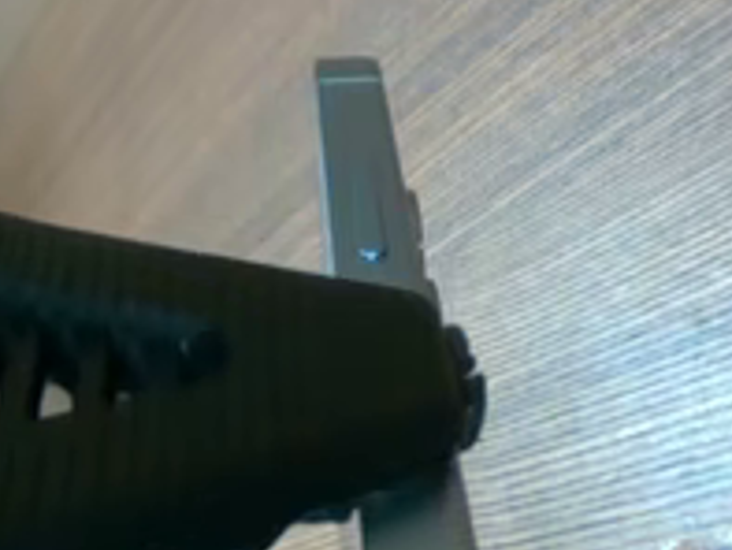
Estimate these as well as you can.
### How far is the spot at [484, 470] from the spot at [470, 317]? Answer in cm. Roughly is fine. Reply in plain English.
roughly 4 centimeters

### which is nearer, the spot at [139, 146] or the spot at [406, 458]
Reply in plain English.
The closer one is the spot at [406, 458].

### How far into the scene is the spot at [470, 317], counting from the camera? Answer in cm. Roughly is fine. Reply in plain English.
The camera is 31 centimeters from the spot at [470, 317].

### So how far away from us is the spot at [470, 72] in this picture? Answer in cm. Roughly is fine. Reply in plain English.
33 centimeters or so.

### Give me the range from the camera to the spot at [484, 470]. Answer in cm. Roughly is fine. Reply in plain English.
It's 29 centimeters away.

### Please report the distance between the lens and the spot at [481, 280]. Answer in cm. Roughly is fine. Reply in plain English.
The spot at [481, 280] sits about 31 centimeters away.

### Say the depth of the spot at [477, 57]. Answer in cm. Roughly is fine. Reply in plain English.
It's 33 centimeters away.

